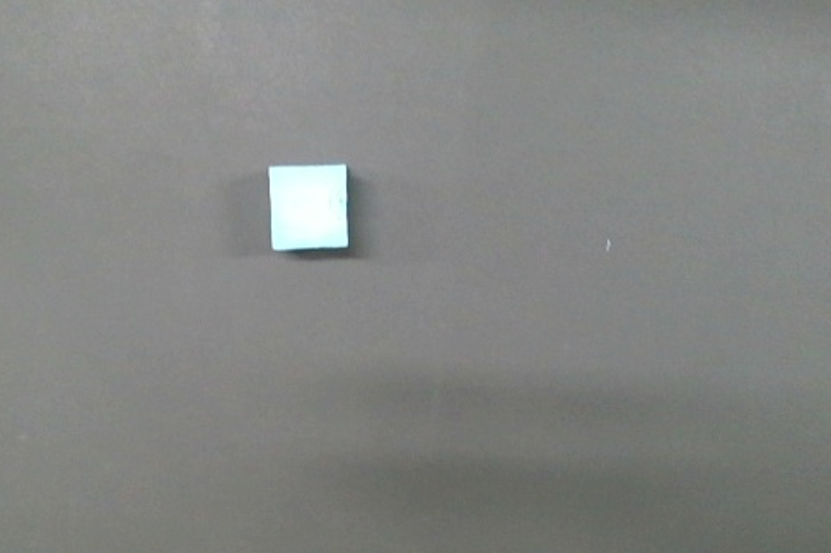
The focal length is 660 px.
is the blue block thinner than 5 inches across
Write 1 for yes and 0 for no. 1
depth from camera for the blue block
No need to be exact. Approx. 20 inches
